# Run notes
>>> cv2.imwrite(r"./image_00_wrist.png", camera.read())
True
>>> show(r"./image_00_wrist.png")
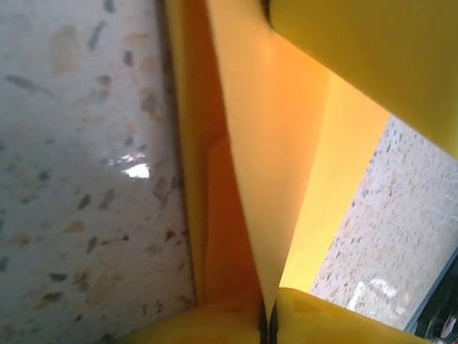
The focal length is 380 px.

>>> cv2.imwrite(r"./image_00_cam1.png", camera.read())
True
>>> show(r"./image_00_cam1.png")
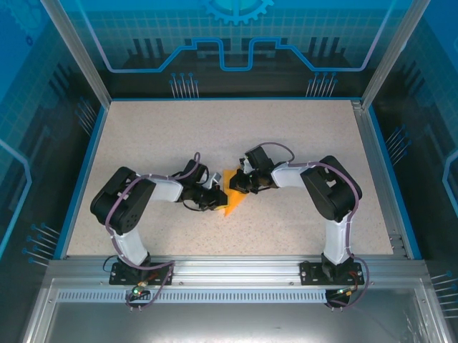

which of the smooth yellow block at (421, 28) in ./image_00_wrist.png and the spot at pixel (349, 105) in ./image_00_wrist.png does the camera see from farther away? spot at pixel (349, 105) in ./image_00_wrist.png
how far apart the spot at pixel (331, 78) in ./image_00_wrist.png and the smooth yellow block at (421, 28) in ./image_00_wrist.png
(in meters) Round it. 0.04
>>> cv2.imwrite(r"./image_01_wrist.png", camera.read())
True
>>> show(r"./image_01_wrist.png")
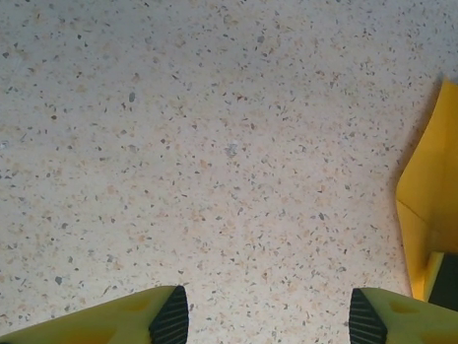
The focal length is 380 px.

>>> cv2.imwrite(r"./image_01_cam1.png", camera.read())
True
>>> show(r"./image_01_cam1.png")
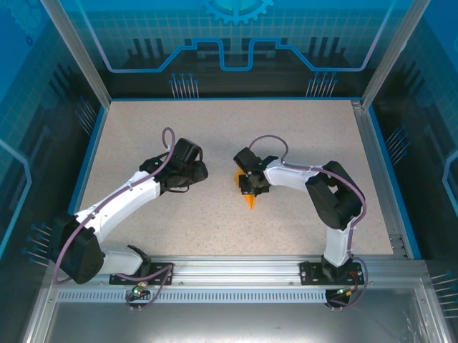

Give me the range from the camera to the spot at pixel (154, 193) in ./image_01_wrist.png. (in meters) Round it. 0.22
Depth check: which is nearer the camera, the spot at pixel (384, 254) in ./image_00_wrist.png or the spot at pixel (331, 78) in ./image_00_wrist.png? spot at pixel (331, 78) in ./image_00_wrist.png
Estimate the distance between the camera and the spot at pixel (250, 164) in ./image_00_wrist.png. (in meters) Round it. 0.07
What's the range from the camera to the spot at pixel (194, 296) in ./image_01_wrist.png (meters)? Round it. 0.23
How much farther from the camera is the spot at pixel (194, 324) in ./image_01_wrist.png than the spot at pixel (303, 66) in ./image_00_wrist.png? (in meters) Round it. 0.15
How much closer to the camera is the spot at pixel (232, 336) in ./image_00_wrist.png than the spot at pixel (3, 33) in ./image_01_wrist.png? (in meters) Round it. 0.14
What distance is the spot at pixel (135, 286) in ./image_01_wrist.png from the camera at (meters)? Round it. 0.22
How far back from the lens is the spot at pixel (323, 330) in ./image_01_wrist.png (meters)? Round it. 0.25
